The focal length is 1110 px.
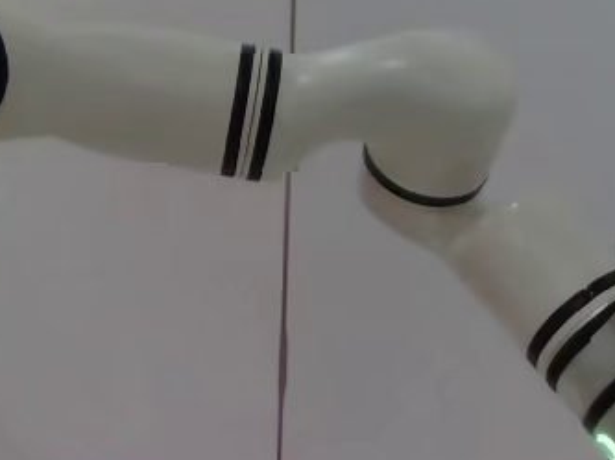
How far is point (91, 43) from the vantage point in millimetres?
437

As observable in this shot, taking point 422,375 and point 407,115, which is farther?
point 422,375

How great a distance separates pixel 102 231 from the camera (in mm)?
799

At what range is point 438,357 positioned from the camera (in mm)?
857

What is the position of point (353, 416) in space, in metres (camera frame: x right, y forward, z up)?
(0.035, 0.843, -0.141)

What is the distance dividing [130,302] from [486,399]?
28.6 centimetres

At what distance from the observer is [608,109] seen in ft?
2.92

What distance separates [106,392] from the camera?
2.630 ft

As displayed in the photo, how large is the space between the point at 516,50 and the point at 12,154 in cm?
38.7

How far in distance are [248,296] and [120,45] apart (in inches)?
15.82

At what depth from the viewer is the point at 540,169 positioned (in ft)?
2.88

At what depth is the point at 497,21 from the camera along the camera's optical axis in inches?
34.13

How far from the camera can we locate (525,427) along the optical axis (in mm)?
874

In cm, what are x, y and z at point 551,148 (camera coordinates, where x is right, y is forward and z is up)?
(19.0, 87.8, 6.3)

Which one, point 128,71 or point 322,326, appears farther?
point 322,326

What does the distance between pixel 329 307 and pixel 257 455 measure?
0.12 metres

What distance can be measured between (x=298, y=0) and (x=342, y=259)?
19.4 centimetres

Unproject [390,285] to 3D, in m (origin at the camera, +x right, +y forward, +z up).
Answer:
(0.063, 0.847, -0.042)

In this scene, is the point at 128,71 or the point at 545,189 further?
the point at 545,189

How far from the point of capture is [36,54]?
1.407ft

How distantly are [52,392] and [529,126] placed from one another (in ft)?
1.35
